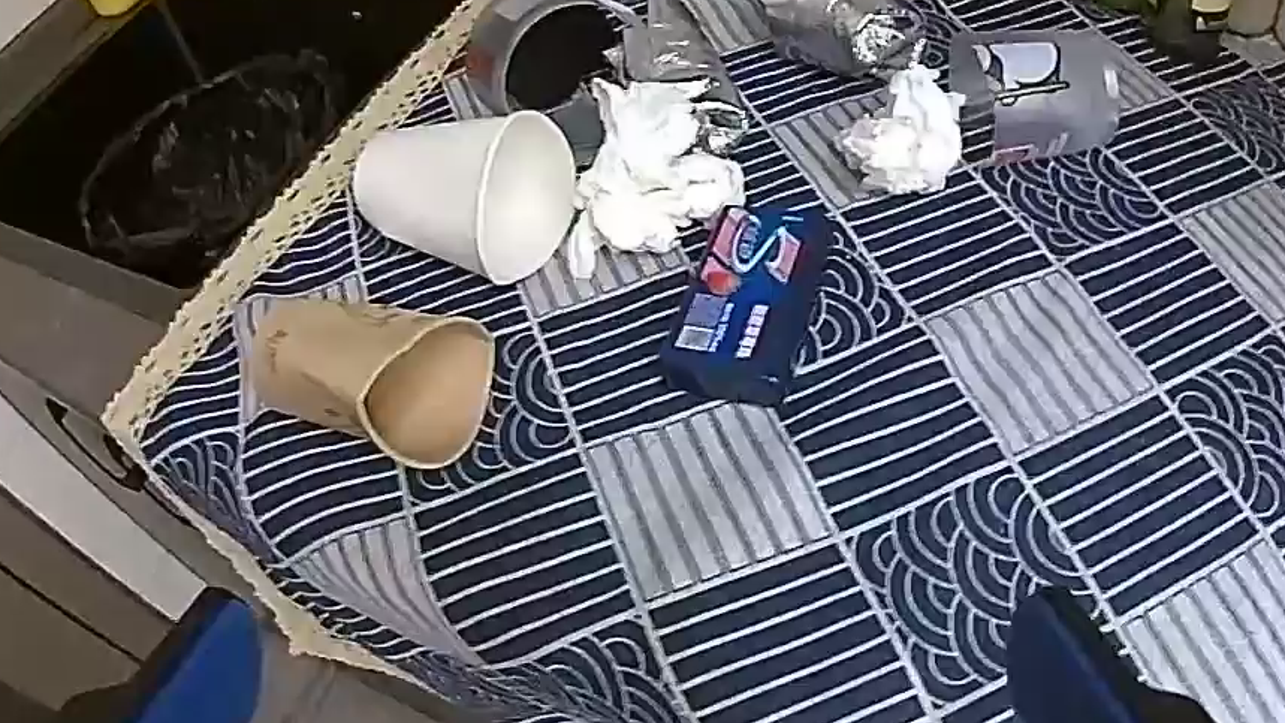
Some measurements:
Q: Moving the black trash bag at pixel <199, 165> so it sits at the paper cup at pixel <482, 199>: farther from the camera, or closer to the camera?
A: Closer
Q: Moving the black trash bag at pixel <199, 165> horizontally to reach the paper cup: right or left?
A: Right
